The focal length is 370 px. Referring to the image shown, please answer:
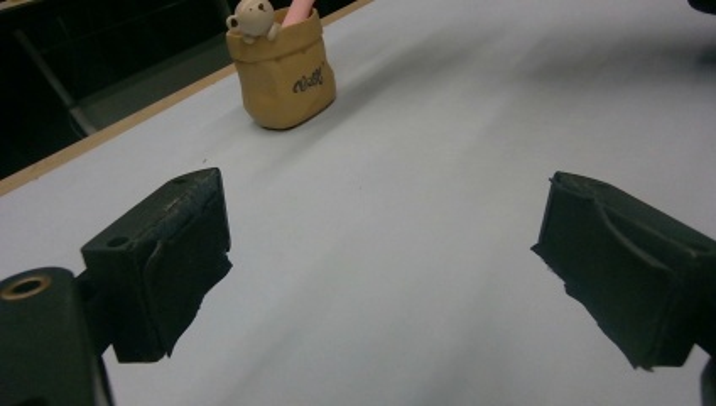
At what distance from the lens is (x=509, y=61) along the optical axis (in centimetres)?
34.1

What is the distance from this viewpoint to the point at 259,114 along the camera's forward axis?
30.9cm

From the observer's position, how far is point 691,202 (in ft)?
0.604

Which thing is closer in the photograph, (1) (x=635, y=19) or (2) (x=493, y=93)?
(2) (x=493, y=93)

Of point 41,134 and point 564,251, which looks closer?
point 564,251

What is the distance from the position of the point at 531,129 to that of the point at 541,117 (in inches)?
0.69

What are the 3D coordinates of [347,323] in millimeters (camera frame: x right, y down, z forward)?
(-5, 55, 168)

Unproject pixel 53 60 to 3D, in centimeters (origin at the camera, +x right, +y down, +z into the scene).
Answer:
(-108.2, -50.7, 129.0)

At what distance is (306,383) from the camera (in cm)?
15.0

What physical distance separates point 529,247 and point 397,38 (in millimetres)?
345

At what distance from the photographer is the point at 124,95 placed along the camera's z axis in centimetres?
150.5

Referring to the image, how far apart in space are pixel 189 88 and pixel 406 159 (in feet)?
1.117

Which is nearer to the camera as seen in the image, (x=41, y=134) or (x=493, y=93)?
(x=493, y=93)

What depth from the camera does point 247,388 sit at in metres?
0.153

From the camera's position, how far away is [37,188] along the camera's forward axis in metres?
0.322

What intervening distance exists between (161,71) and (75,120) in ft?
1.325

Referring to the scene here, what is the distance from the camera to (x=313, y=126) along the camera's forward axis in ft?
1.030

